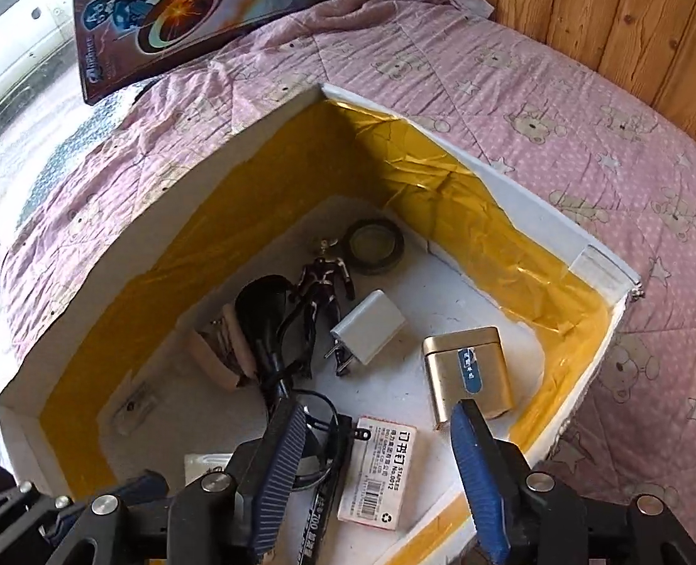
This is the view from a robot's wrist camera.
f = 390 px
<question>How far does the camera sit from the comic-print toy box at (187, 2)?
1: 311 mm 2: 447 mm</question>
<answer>2</answer>
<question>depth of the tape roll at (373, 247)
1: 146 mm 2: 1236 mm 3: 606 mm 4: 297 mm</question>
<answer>4</answer>
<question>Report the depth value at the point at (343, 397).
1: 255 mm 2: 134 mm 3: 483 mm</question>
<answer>1</answer>
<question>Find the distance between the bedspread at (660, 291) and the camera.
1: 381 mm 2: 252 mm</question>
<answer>2</answer>
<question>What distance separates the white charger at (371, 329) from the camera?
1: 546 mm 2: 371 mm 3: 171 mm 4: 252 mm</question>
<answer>4</answer>
